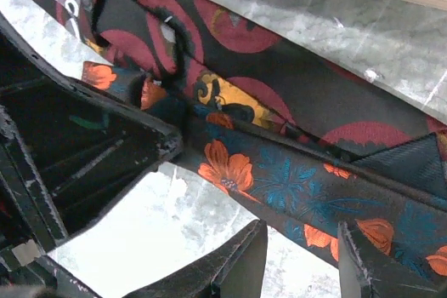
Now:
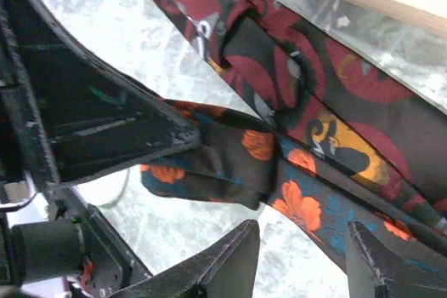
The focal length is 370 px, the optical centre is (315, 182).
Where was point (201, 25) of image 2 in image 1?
[68, 3]
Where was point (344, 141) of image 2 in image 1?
[229, 98]
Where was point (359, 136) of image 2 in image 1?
[242, 90]
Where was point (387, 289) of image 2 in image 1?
on the gripper
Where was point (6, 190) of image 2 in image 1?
moved
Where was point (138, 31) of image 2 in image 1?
hidden
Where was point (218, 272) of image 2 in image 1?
on the gripper
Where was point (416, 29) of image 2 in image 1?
out of view
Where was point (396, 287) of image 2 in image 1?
on the gripper
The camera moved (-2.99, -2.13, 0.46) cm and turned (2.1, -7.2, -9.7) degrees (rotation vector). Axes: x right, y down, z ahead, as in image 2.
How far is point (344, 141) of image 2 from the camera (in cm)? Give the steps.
In image 1: (229, 98)
Lens distortion: small
With the camera's turn undone = (229, 98) rotated by (-2.1, 7.2, 9.7) degrees = (291, 104)
Disparity in x = 291 - 344 = -53 px
Pixels from centre = 291 - 315 = -24 px
Depth = (focal length · move right - pixels from centre · move ahead) / disparity = (370 · (-2.99) - (-24) · 0.46) / (-53) = (-1106.3 - (-11.04)) / (-53) = -1095.26 / (-53) = 20.7 cm
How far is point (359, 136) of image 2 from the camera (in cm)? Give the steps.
In image 1: (242, 90)
Lens distortion: small
With the camera's turn undone = (242, 90) rotated by (-2.1, 7.2, 9.7) degrees = (305, 99)
Disparity in x = 305 - 359 = -54 px
Pixels from centre = 305 - 315 = -10 px
Depth = (focal length · move right - pixels from centre · move ahead) / disparity = (370 · (-2.99) - (-10) · 0.46) / (-54) = (-1106.3 - (-4.6)) / (-54) = -1101.7 / (-54) = 20.4 cm
